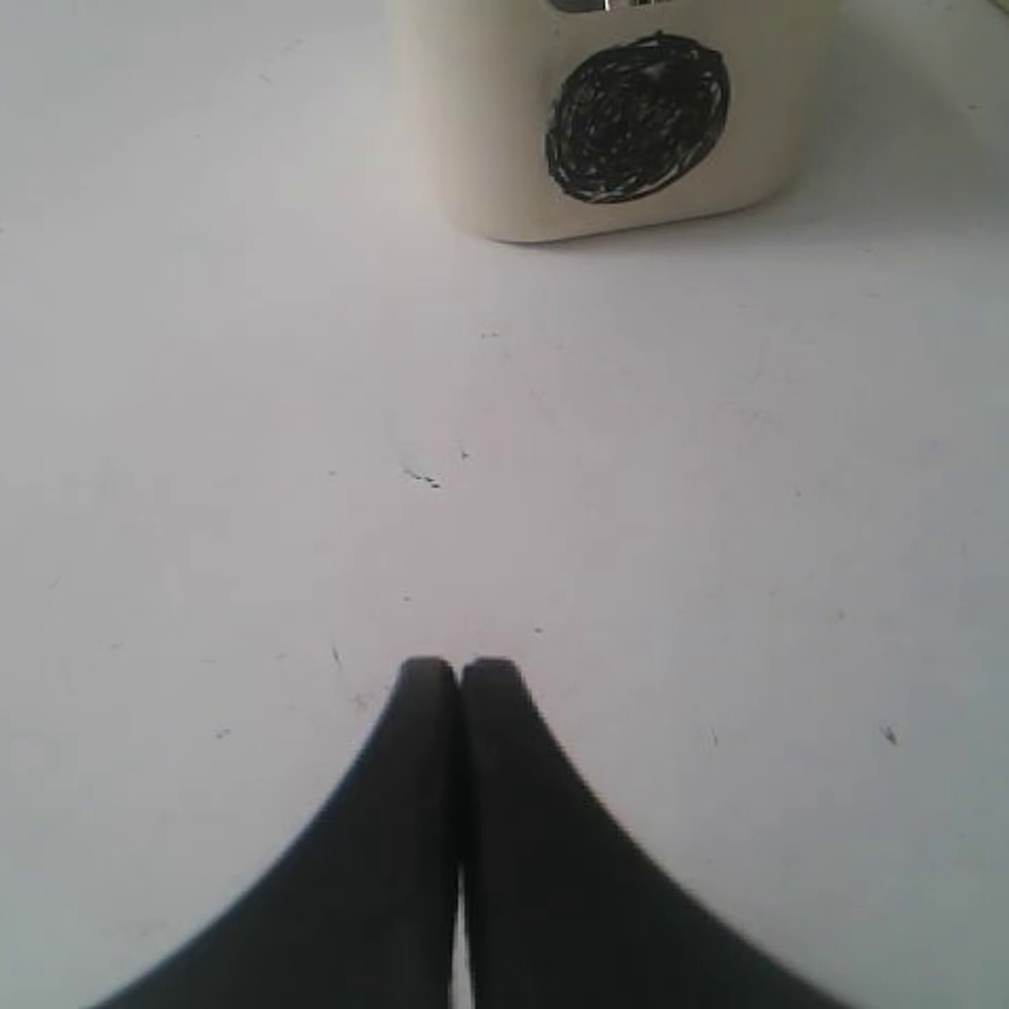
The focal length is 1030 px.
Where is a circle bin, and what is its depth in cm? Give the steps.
Position in the image: (616, 116)
Opposite edges: (413, 120), (806, 120)
Size in the image = 806 - 413 = 393 px
Real size ≈ 14.2 cm
Distance = focal length * real size / size in the image = 1030 * 14.2 / 393 = 37.2 cm
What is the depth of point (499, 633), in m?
0.271
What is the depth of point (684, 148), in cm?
36.9
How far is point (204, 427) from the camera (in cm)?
34.2
